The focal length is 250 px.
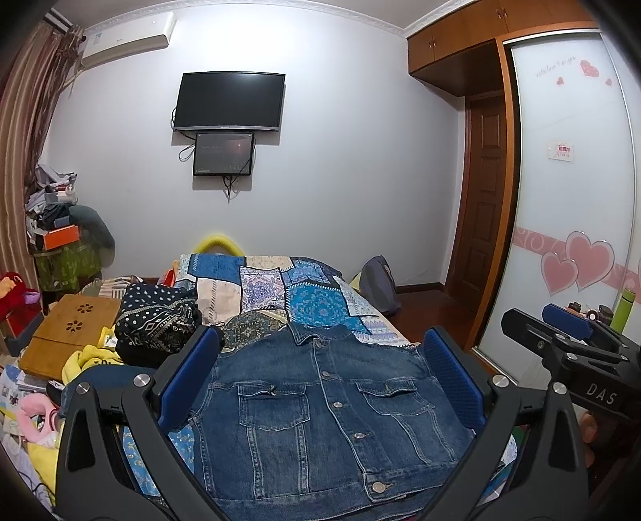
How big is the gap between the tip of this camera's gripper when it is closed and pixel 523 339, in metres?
0.228

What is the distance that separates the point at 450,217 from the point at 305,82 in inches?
70.85

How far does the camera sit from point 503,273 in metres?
1.097

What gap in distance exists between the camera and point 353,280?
194.7 cm

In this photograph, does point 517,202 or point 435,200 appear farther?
point 435,200

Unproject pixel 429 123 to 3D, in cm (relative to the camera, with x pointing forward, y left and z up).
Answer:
(183.9, -97.5, 122.4)

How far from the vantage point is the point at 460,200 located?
207.2cm

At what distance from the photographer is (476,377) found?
2.72 inches

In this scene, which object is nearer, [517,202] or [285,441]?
[285,441]

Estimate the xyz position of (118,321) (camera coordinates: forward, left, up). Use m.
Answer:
(0.389, 0.439, -0.135)

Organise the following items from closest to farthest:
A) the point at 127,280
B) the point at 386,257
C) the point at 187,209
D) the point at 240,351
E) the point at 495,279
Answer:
the point at 240,351 < the point at 127,280 < the point at 495,279 < the point at 187,209 < the point at 386,257

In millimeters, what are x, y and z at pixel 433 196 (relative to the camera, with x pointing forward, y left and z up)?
(2064, -1035, 576)

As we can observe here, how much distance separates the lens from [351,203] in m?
1.838

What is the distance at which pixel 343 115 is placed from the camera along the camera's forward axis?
161.0cm

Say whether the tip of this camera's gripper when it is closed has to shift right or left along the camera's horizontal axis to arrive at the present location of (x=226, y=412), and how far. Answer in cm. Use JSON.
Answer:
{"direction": "left", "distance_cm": 15.6}

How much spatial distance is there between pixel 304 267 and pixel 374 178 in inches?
44.54

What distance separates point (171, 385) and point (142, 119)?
191.2cm

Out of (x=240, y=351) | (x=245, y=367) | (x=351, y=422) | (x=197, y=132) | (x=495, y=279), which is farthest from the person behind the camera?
(x=197, y=132)

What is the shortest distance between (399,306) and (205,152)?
177.7 cm

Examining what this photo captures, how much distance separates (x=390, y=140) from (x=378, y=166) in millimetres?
263

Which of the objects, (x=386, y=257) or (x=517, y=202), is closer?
(x=517, y=202)

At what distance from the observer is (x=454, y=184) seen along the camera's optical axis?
6.916 feet

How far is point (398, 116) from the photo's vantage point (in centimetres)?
173.7

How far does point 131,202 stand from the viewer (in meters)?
1.317

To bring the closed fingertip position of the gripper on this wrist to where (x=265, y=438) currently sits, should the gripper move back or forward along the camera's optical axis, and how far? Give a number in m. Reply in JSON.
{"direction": "forward", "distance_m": 0.141}

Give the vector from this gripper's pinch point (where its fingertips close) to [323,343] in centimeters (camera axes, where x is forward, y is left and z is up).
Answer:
(44.6, -0.5, -17.0)

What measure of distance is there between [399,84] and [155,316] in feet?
7.434
